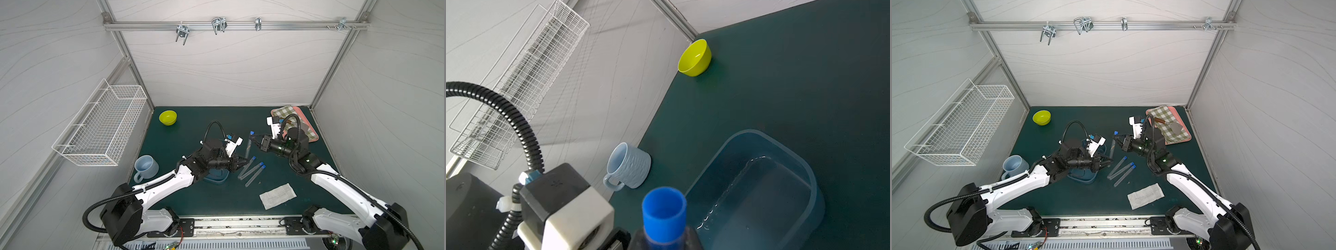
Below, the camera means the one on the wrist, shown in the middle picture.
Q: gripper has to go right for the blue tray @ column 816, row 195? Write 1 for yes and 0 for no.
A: 1
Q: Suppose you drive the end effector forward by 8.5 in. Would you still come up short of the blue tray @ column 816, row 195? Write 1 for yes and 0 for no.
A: 0
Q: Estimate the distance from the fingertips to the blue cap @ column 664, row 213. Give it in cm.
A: 2.3 cm, roughly.
